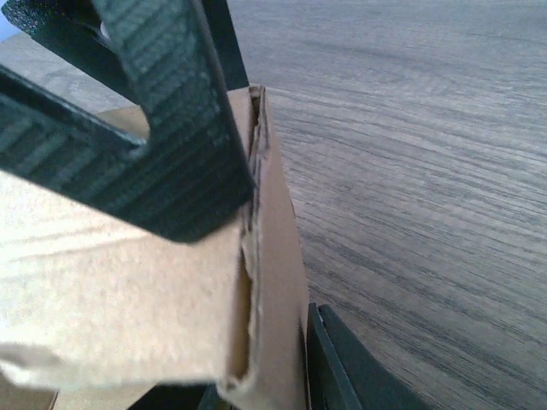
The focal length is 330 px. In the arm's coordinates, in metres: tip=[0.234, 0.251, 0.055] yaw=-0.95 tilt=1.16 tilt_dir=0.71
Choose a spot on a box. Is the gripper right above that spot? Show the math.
Box: pixel (111, 305)
Going straight down, the gripper lands at: (277, 325)
Error right in the image ~ -0.015 m
Error up in the image ~ -0.015 m, after correcting for the viewing angle (in raw pixels, the point is above the landing spot)
Image right, in the arm's axes = (cos(yaw), sin(yaw)) = (cos(-0.95), sin(-0.95)) = (0.582, -0.813)
Image up, in the arm's axes = (-sin(yaw), cos(yaw)) = (0.813, 0.582)
Move = error right * image right + error up * image up = -0.015 * (0.582, -0.813) + (-0.015) * (0.813, 0.582) = (-0.021, 0.003) m
New position = tip + move = (0.234, 0.251) + (-0.021, 0.003) = (0.213, 0.254) m
Length of the move = sqrt((-0.021)**2 + 0.003**2) = 0.021 m
Lined up (within 0.02 m)? 0.021 >= 0.02, so no
